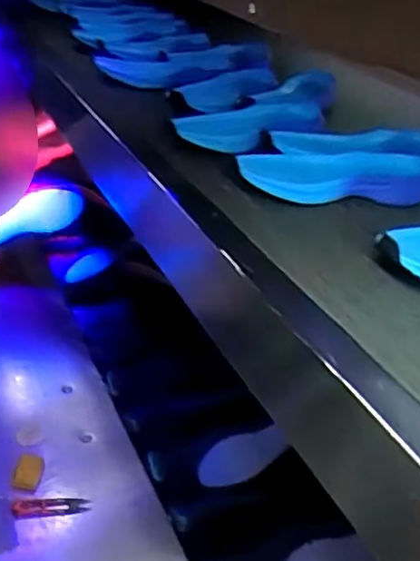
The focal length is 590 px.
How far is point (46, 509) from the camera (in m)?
0.777
